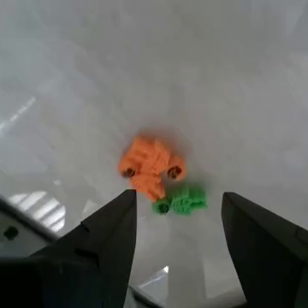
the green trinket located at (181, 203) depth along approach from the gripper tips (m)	0.050
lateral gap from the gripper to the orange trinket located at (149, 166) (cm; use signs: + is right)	-1.3
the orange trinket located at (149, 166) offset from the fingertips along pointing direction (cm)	4.8
